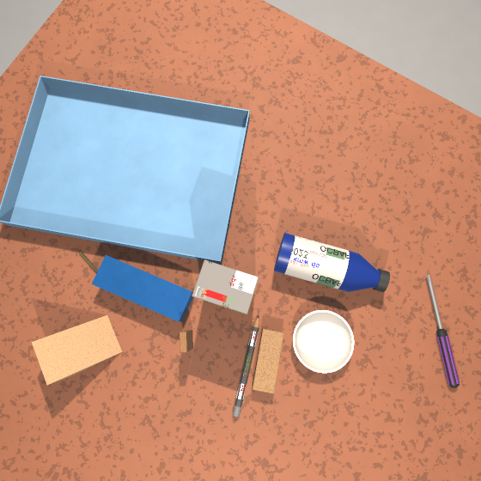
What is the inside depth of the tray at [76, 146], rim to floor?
2.9 centimeters
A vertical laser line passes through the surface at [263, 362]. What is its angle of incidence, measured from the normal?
0°
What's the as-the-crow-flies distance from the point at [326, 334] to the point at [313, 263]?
11.1 centimeters
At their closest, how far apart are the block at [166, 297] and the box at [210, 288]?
1.5 centimeters
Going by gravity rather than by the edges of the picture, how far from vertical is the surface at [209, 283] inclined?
90°
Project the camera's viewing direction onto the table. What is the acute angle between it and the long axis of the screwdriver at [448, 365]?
7°
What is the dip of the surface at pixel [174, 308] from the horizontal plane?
0°
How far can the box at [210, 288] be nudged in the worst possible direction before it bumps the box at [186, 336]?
4.4 centimeters
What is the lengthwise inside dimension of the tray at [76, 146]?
32.5 centimeters
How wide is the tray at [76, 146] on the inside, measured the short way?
23.1 centimeters
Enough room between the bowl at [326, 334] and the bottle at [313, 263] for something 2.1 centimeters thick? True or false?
True
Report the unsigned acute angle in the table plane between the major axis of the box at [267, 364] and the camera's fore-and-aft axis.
12°
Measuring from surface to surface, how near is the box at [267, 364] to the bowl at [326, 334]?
1.3 centimeters
